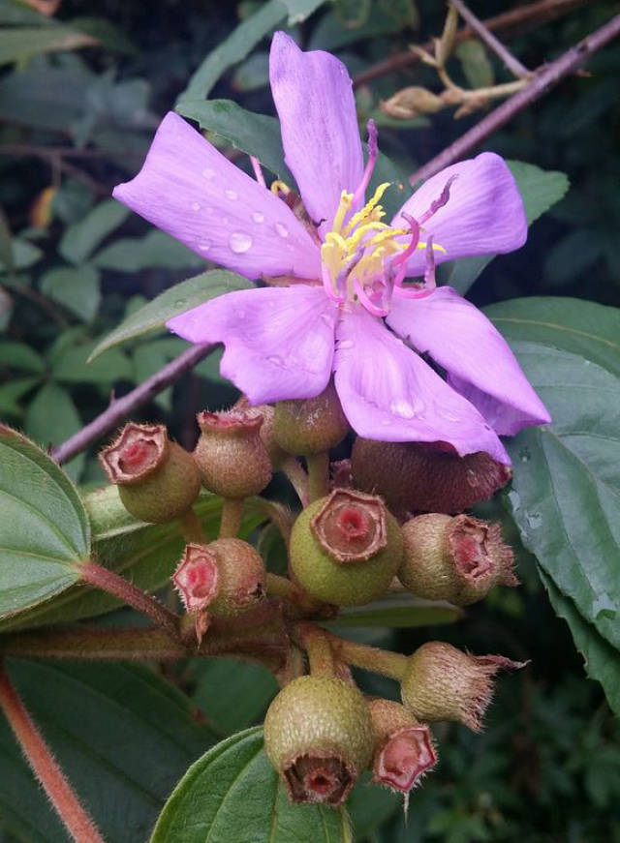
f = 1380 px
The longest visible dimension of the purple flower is 5.4 cm.
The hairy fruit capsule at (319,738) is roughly 1.2 cm across.
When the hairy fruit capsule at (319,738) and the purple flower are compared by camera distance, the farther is the purple flower.
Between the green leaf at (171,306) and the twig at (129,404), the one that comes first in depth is the green leaf.
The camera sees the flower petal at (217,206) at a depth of 15.8 cm.
